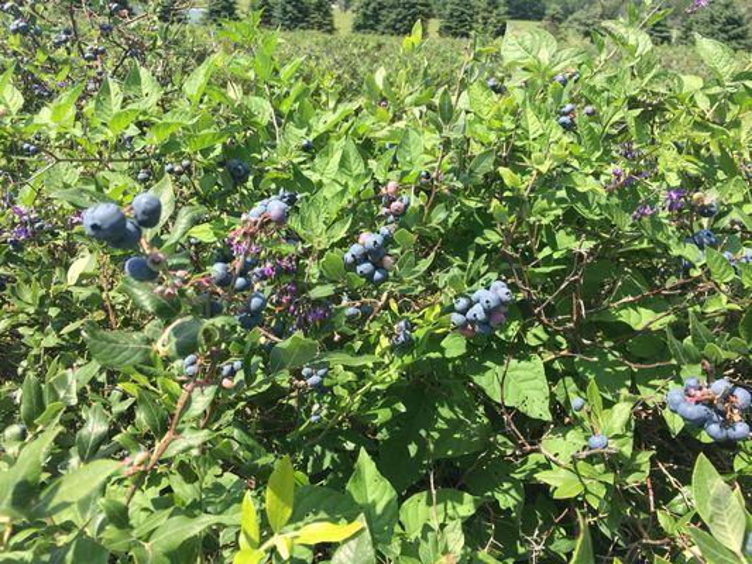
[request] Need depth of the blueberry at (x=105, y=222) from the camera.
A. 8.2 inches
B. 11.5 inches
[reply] B.
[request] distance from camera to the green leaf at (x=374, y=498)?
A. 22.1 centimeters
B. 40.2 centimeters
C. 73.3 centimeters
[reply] B.
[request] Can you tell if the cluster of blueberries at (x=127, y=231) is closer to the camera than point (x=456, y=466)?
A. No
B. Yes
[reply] B.
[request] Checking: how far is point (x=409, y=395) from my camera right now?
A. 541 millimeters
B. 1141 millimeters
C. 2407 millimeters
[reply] A.
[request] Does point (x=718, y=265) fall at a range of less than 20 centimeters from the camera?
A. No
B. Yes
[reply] A.
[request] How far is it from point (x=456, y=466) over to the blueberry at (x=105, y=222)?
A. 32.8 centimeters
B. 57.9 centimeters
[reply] A.
